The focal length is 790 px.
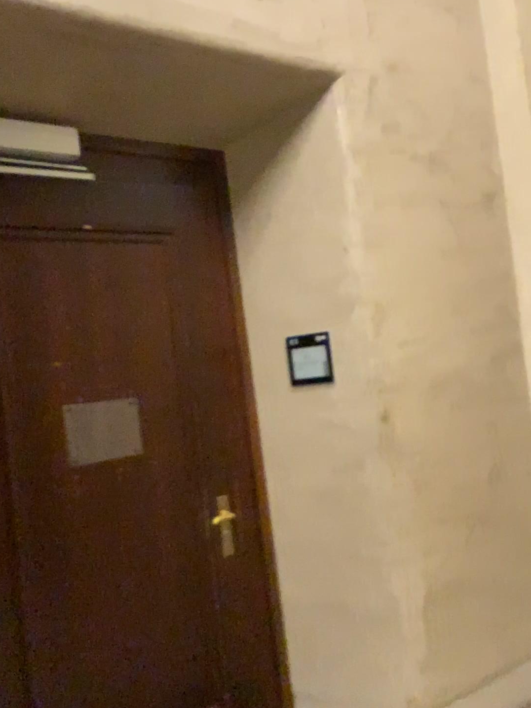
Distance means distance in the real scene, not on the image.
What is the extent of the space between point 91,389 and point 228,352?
69 centimetres

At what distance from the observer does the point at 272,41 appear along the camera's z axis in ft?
9.45

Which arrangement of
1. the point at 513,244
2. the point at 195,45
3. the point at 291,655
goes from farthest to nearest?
the point at 513,244, the point at 291,655, the point at 195,45

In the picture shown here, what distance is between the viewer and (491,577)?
136 inches

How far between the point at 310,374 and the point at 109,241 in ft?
3.10

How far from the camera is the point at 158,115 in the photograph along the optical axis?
3.01 metres

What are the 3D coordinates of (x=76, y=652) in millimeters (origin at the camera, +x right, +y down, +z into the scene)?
(-658, 1038, 2745)

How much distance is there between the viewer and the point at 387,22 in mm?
3325

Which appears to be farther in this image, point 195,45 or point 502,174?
point 502,174

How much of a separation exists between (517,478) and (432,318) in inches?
35.5

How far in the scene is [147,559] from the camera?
2983mm

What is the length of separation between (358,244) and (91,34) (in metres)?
1.25

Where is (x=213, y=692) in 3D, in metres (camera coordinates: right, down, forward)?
(-0.20, 1.33, 3.12)

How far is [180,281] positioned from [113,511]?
0.95 m

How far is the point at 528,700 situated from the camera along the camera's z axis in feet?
11.4

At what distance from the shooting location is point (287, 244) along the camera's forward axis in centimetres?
325

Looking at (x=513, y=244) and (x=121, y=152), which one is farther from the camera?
(x=513, y=244)

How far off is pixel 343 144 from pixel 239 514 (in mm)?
1551

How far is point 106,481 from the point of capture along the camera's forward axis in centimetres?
290

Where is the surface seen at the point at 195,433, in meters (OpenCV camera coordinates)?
(-0.28, 0.32, 3.19)

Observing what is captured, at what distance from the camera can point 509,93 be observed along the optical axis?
368cm

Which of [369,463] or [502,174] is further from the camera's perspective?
[502,174]

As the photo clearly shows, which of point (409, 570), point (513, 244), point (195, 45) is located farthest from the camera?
point (513, 244)
